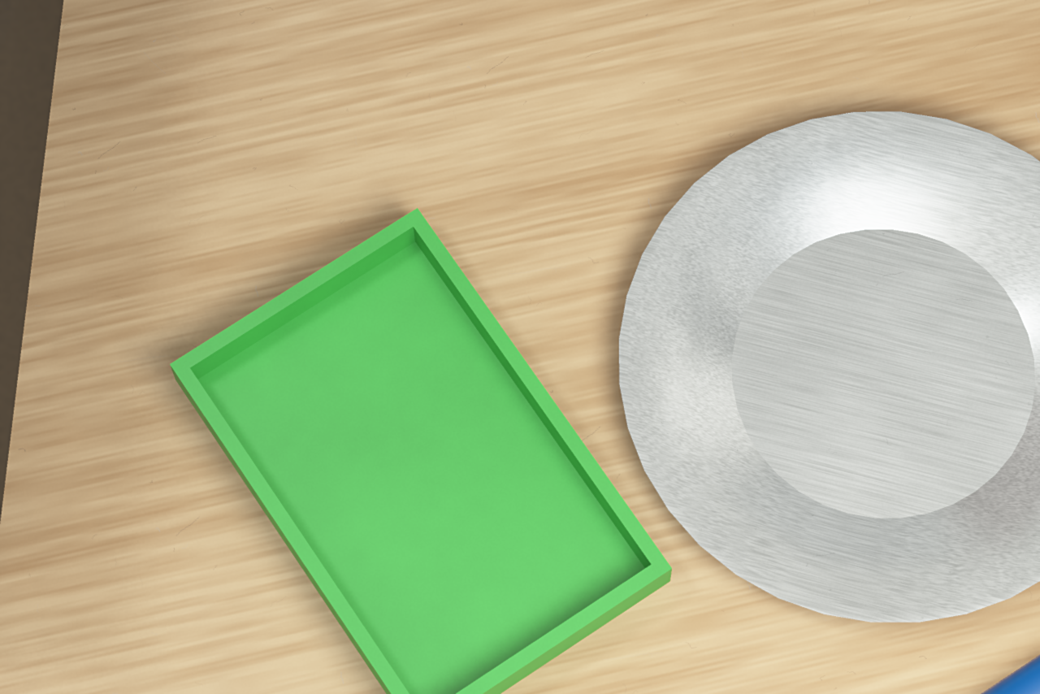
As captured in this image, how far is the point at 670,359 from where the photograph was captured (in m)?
1.33

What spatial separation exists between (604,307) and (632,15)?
0.13 m

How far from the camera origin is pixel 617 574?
1315 mm

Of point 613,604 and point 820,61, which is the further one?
point 820,61

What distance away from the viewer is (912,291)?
1348 millimetres

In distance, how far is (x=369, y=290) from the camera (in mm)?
1351

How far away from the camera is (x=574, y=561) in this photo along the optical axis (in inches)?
51.84

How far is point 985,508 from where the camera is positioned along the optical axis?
131.7 centimetres

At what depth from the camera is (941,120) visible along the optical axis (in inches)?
53.34

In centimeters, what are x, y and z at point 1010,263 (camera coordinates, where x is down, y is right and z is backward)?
(-3.3, 19.5, -134.8)

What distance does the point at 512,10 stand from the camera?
1.39 meters

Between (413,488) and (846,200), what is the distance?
20.8cm

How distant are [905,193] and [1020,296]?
6.1cm

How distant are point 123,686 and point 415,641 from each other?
114 millimetres

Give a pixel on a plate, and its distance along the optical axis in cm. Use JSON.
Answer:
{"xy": [849, 366], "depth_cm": 133.9}

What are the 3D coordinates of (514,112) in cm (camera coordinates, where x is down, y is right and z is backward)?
(-9.5, -0.2, -137.7)
